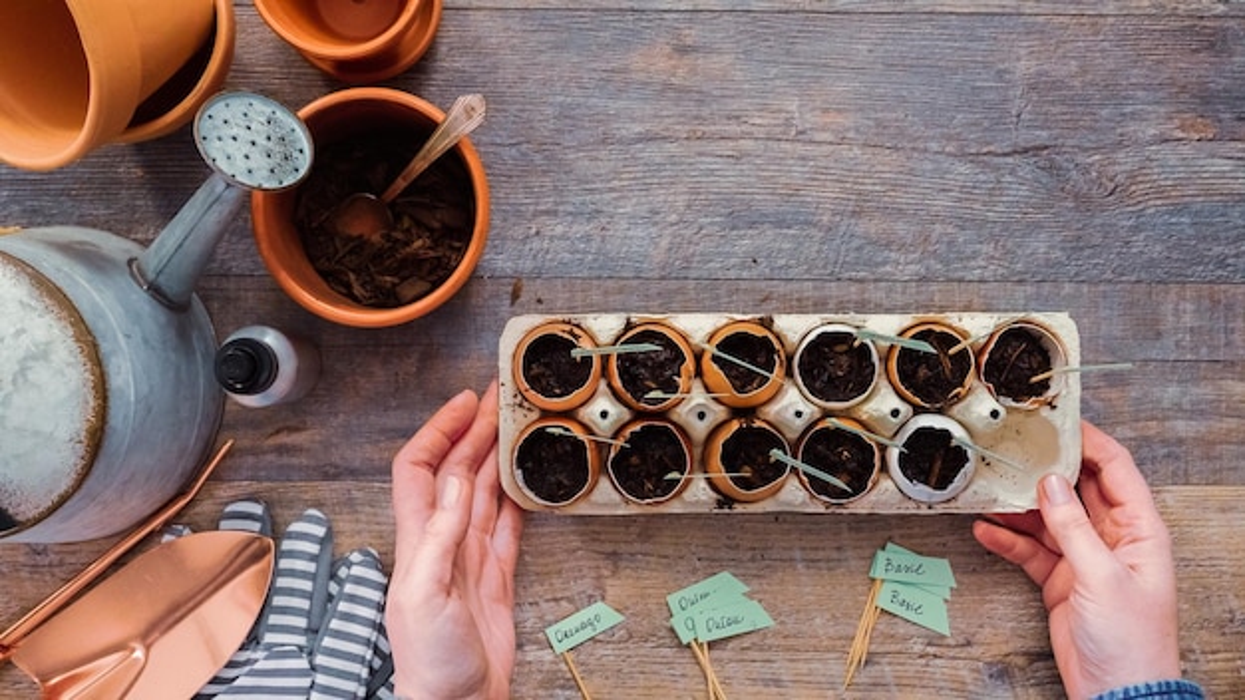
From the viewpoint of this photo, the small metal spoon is 656mm away.
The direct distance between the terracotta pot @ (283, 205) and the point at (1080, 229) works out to 427mm.
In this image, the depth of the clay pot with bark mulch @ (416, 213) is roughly 710mm.
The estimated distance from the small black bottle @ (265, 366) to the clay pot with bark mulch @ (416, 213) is 114mm.
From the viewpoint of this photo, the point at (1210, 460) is 743mm away.
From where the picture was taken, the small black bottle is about 666mm away.
